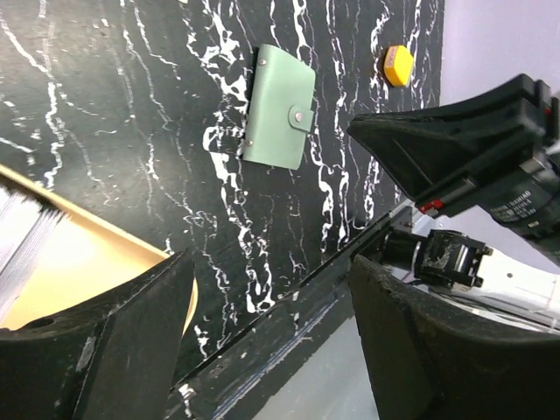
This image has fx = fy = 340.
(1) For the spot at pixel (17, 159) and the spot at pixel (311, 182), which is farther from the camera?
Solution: Of the two, the spot at pixel (17, 159) and the spot at pixel (311, 182), the farther is the spot at pixel (311, 182).
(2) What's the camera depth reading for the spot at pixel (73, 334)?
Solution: The estimated depth of the spot at pixel (73, 334) from the camera is 2.4 inches.
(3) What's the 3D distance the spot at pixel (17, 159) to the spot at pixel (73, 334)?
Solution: Between the spot at pixel (17, 159) and the spot at pixel (73, 334), the distance is 7.3 inches.
